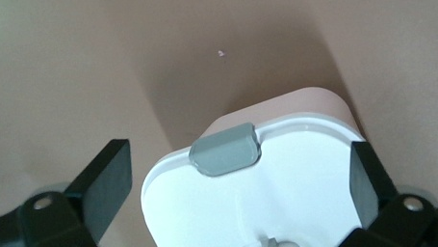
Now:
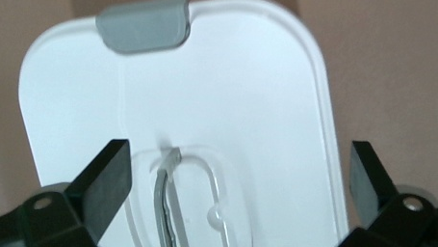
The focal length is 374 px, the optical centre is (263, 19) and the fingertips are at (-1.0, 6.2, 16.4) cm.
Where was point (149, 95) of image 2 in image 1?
[242, 202]
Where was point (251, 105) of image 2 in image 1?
[321, 196]
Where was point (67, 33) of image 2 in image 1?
[169, 166]
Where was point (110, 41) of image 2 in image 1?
[204, 170]
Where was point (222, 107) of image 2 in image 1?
[300, 201]
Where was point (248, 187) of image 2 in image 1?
out of view
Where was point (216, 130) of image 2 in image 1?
[299, 220]
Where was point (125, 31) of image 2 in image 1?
[214, 161]
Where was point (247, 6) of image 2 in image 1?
[297, 121]
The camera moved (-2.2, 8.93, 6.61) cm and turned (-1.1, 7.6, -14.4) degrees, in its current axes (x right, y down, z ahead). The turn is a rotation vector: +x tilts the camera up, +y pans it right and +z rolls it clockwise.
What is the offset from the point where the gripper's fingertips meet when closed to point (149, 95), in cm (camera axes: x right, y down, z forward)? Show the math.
Same point in image 1: (242, 202)
Lens distortion: small
With the camera's turn undone = (242, 202) rotated by (1.1, -7.6, 14.4) degrees = (147, 180)
Parallax in y = 180 - 95 = 85 px
Pixels from centre = 180 - 19 = 161 px
Depth = (focal length * move down - pixels from centre * move ahead) / parallax = (374 * 8.93 - 161 * 6.61) / 85 = (3339.82 - 1064.21) / 85 = 2275.61 / 85 = 26.8 cm
Right of the camera = (x - centre x) * depth / focal length = (149 - 263) * 26.8 / 374 = -8.2 cm
Down from the camera = (y - centre y) * depth / focal length = (95 - 19) * 26.8 / 374 = 5.4 cm
Offset = (right, down, depth) - fingertips = (-8.2, 5.4, 26.8) - (-1.0, 6.2, 16.4) = (-7.2, -0.8, 10.4) cm
Would the fingertips close on that exact spot? no
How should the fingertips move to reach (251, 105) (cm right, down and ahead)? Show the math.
Same point in image 1: (321, 196)
Lens distortion: small
With the camera's turn undone = (321, 196) rotated by (1.1, -7.6, 14.4) degrees = (227, 189)
Parallax in y = 189 - 105 = 84 px
Pixels from centre = 189 - 19 = 170 px
Depth = (focal length * move down - pixels from centre * move ahead) / parallax = (374 * 8.93 - 170 * 6.61) / 84 = (3339.82 - 1123.7) / 84 = 2216.12 / 84 = 26.4 cm
Right of the camera = (x - centre x) * depth / focal length = (251 - 263) * 26.4 / 374 = -0.8 cm
Down from the camera = (y - centre y) * depth / focal length = (105 - 19) * 26.4 / 374 = 6.1 cm
Offset = (right, down, depth) - fingertips = (-0.8, 6.1, 26.4) - (-1.0, 6.2, 16.4) = (0.2, -0.1, 10.0) cm
Would the fingertips close on that exact spot? no
